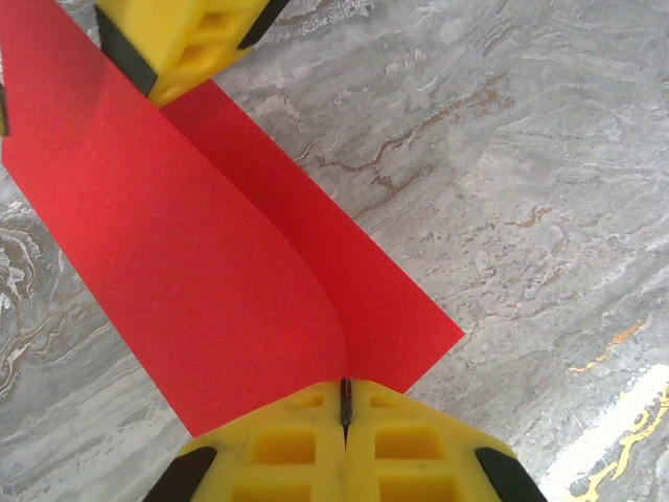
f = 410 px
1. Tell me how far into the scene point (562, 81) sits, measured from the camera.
0.151 m
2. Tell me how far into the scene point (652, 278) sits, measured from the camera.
0.133 m
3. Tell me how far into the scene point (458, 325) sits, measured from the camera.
0.140 m
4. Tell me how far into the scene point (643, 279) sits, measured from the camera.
0.133 m
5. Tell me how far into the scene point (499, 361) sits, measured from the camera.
0.136 m
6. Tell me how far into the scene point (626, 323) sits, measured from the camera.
0.132 m
